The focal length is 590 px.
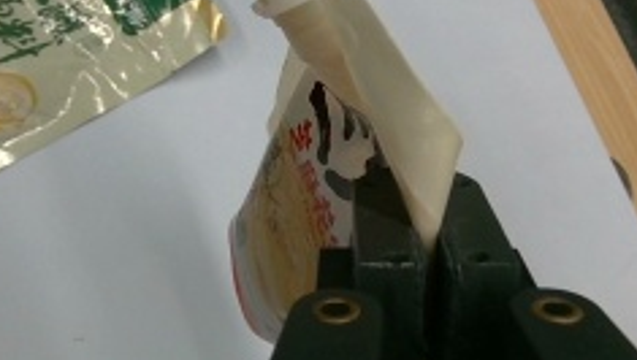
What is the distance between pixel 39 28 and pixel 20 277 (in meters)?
0.126

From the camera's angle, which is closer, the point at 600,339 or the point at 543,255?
the point at 600,339

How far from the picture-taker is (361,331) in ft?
0.220

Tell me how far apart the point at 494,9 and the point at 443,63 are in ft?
0.219

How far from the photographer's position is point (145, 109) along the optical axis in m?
0.323

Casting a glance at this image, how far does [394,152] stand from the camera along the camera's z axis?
9.0cm

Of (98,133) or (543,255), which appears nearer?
(98,133)

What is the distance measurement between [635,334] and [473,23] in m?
0.232

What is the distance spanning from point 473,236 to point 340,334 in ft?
0.087

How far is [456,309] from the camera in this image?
76mm

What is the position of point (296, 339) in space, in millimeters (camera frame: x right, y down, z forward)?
(-2, 18, 66)

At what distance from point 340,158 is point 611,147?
37.9cm

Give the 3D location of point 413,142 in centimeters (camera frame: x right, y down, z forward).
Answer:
(1.5, -0.6, 9.0)

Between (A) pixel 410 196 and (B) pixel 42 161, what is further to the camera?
(B) pixel 42 161

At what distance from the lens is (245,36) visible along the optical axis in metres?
0.351

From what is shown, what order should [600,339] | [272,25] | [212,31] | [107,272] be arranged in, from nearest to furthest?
1. [600,339]
2. [107,272]
3. [212,31]
4. [272,25]

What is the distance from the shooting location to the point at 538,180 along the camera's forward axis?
1.235 feet

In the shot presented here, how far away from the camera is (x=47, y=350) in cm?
27.8

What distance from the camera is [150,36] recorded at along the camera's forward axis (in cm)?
32.3

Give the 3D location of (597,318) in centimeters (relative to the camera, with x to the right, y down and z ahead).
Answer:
(3.3, 1.6, 6.7)

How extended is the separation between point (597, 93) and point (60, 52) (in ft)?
1.212

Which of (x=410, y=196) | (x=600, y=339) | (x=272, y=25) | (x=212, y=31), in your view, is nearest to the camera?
(x=600, y=339)

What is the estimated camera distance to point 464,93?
1.251 feet
